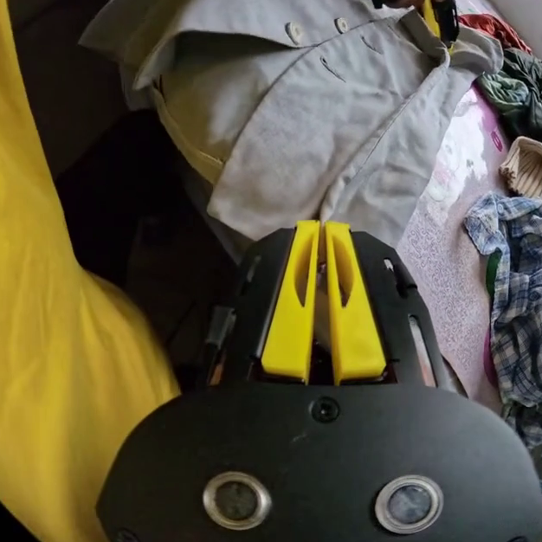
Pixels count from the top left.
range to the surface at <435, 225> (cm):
21.3
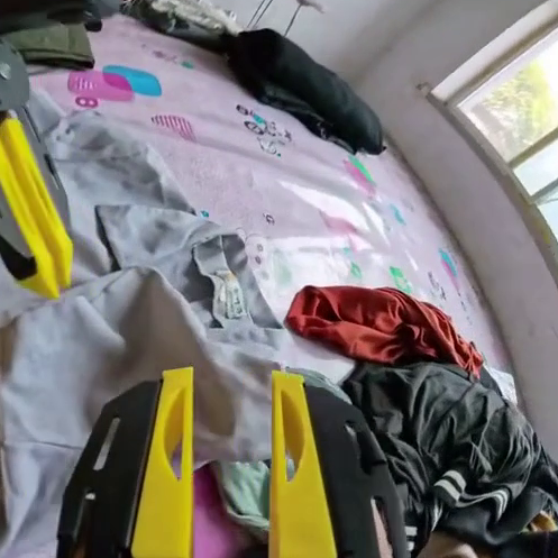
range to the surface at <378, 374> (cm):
41.4
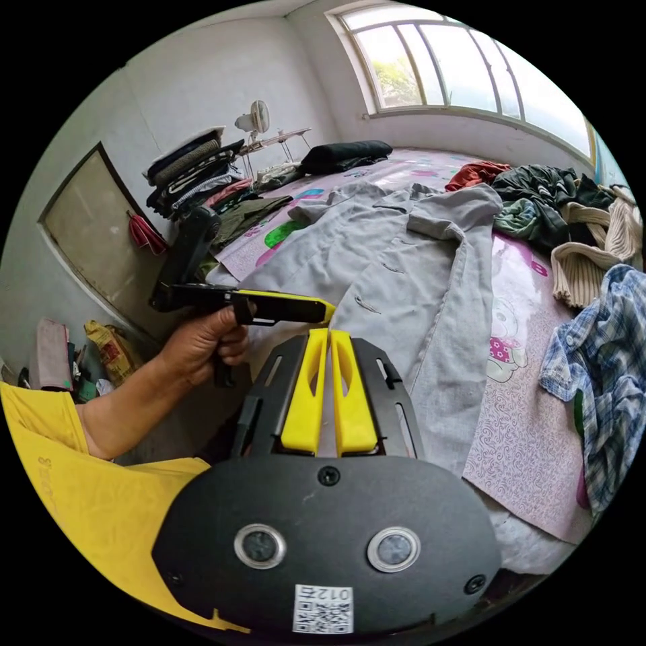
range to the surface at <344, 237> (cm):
34.8
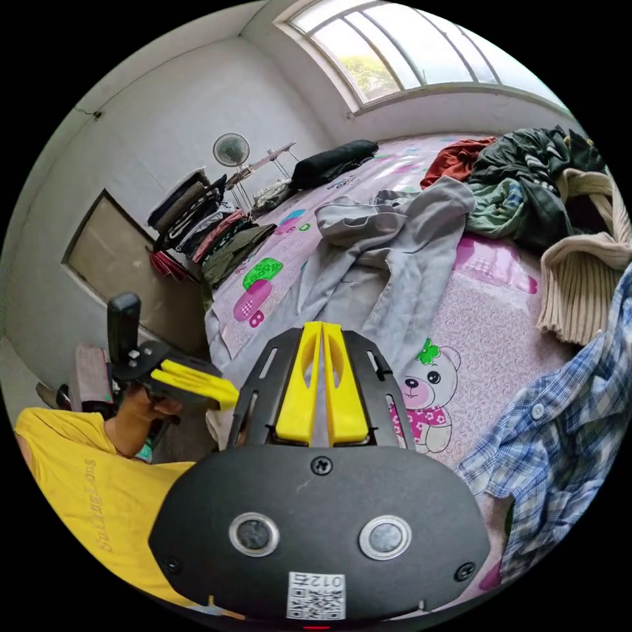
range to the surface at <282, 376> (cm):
7.9
